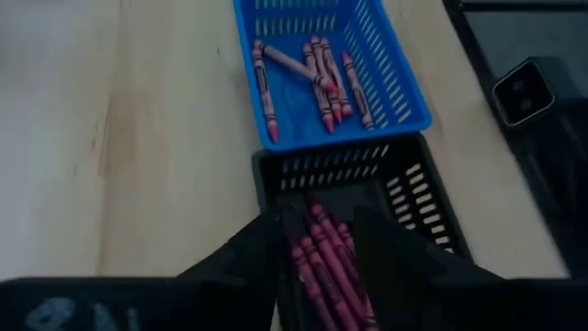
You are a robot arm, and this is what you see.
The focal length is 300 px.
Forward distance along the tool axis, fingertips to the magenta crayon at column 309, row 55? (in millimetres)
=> 188 mm
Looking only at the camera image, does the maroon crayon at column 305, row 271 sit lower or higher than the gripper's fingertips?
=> lower
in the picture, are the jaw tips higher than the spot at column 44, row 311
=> yes
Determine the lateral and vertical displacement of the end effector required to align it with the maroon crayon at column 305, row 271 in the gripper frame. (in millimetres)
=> 4 mm to the left and 77 mm down
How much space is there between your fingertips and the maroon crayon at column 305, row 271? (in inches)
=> 4.0 in
